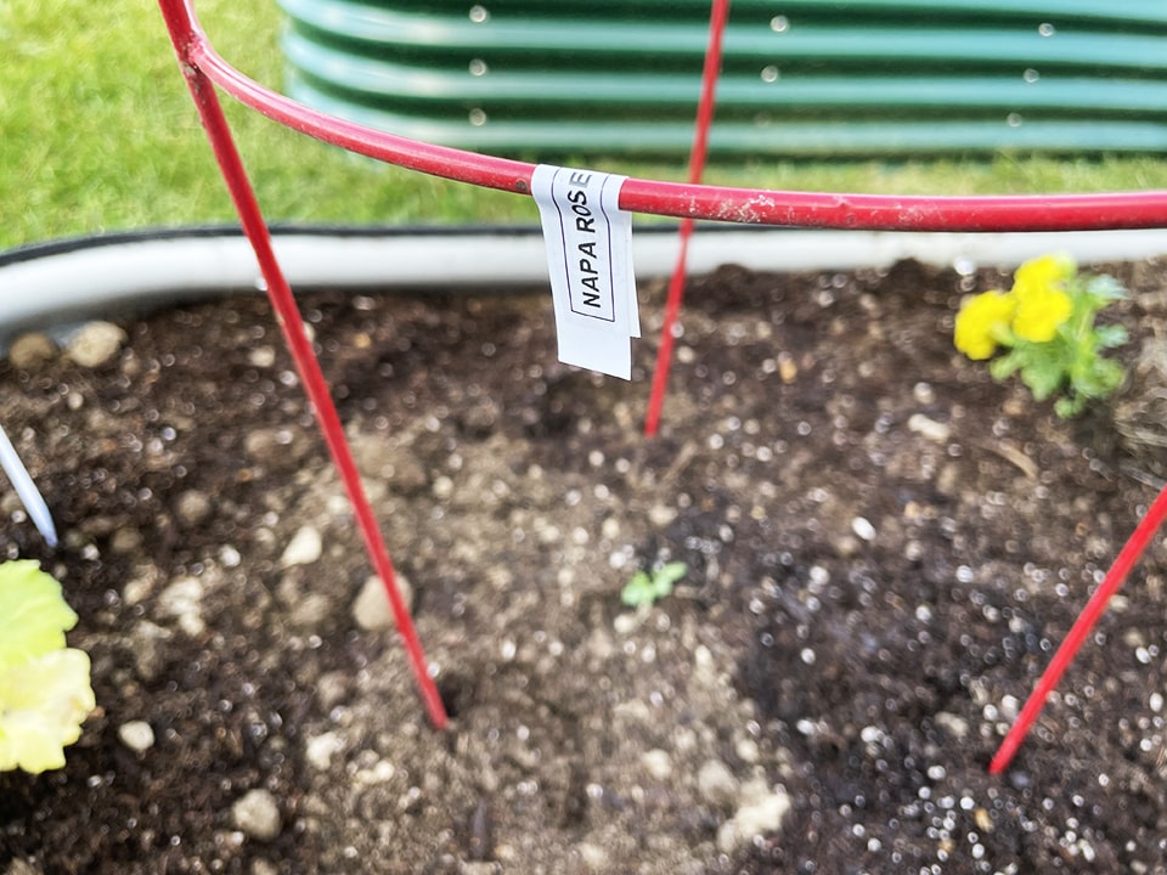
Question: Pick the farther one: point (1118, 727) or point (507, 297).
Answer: Point (507, 297).

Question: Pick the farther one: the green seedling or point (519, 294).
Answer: Point (519, 294).

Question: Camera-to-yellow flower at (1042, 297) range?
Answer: Around 0.656m.

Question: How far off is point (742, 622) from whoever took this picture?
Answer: Around 0.614m.

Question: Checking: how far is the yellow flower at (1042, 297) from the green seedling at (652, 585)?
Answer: Around 0.258m.

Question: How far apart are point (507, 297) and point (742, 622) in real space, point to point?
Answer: Around 0.253m.

